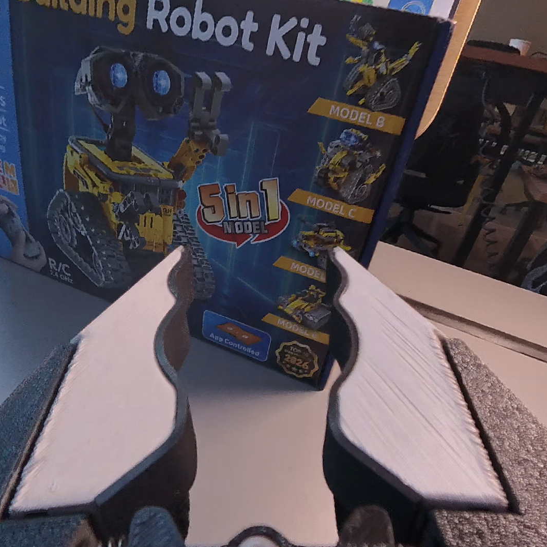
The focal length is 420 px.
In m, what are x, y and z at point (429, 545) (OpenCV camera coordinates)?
(0.023, 0.041, 0.061)

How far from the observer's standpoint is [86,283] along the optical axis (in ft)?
1.082

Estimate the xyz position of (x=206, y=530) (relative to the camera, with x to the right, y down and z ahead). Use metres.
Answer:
(-0.032, 0.121, 0.188)

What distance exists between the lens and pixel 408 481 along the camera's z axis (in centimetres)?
6.4

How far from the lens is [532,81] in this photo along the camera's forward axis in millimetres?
1453

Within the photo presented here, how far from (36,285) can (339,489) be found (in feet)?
1.086

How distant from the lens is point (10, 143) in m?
0.300

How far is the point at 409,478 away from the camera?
0.211 feet

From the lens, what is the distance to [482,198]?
6.076 ft

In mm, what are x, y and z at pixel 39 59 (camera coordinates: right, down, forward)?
(-150, -134, 267)

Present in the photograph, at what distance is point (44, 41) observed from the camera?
0.261 meters

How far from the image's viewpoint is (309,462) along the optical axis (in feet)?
0.768

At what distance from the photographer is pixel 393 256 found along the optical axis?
1.795ft
